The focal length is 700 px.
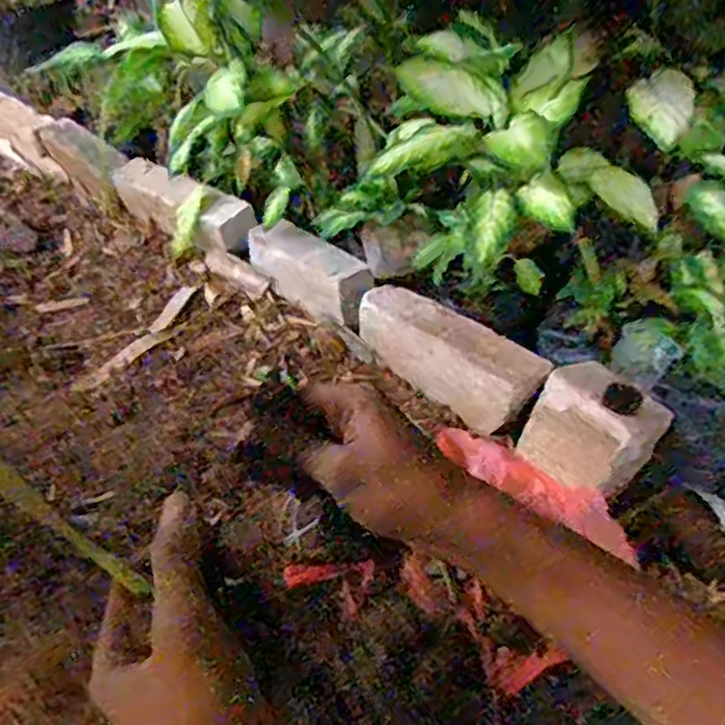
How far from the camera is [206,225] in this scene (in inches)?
50.70

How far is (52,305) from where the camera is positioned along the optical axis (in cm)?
135.2

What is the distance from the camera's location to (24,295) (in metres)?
1.38

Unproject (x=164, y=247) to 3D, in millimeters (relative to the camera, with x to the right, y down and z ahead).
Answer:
(-400, -232, 1420)

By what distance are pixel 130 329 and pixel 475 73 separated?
748 mm

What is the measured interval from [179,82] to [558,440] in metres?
1.00

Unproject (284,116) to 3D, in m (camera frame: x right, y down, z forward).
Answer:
(-0.134, -0.421, 1.203)

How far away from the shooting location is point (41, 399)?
3.734ft

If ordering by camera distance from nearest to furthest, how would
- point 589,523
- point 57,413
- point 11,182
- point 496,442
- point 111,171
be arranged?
point 589,523 → point 496,442 → point 57,413 → point 111,171 → point 11,182

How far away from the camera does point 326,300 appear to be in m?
1.17

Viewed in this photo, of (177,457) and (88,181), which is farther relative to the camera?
(88,181)

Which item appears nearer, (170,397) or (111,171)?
(170,397)

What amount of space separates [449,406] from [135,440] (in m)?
0.48

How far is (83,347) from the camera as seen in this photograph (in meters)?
1.25

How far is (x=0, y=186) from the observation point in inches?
65.40

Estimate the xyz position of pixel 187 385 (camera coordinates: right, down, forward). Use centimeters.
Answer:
(-28.9, 3.7, 115.8)

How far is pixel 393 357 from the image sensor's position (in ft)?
3.58

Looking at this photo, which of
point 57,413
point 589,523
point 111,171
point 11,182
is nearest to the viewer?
point 589,523

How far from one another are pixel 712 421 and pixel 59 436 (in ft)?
3.05

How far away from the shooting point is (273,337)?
3.893 feet

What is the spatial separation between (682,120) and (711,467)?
0.44 m

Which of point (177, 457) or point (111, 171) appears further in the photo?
point (111, 171)

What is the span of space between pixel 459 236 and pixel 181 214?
55.5 centimetres
